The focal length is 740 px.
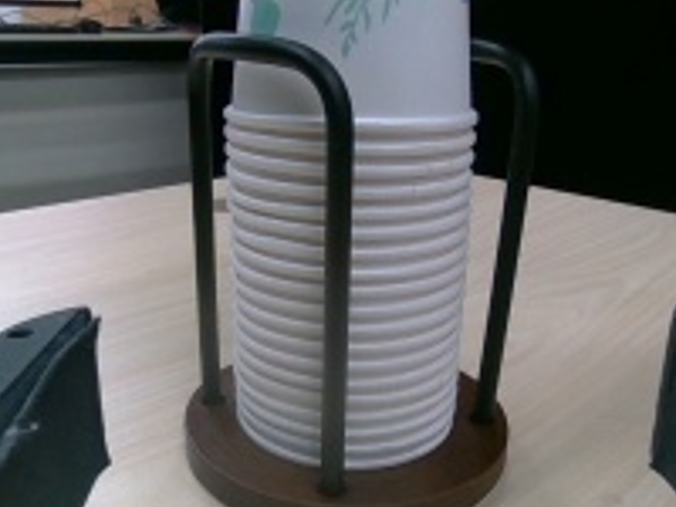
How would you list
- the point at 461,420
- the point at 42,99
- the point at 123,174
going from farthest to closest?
1. the point at 123,174
2. the point at 42,99
3. the point at 461,420

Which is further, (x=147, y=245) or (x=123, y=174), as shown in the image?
(x=123, y=174)

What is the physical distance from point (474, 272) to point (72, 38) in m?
1.374

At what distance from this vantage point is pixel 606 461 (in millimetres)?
243

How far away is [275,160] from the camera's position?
191 millimetres

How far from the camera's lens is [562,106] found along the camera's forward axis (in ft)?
2.830

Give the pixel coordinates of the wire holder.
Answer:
(336,457)

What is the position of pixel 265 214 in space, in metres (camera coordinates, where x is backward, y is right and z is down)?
(-0.199, -0.020, -0.010)

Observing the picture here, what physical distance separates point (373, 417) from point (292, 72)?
96mm

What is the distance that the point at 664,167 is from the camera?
77.7cm

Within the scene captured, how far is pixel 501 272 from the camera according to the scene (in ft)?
0.736

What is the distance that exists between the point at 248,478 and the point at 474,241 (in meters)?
0.311

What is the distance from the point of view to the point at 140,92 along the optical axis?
68.42 inches

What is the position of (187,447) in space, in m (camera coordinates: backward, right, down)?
(-0.229, -0.048, 0.062)

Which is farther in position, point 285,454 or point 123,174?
point 123,174

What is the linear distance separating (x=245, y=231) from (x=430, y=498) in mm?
91

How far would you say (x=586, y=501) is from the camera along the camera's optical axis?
22.1 centimetres

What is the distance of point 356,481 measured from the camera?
20.6 centimetres
